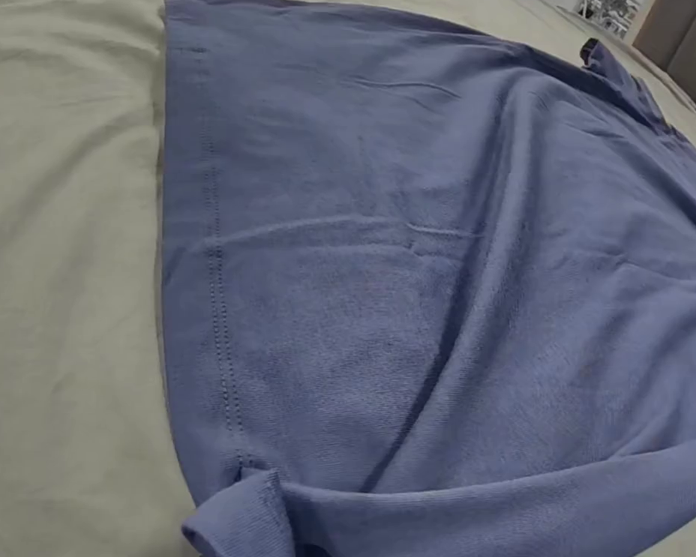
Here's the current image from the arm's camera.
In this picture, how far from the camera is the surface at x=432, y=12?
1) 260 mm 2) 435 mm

2

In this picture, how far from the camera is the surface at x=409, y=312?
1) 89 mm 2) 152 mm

2

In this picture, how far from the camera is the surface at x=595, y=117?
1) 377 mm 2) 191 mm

1

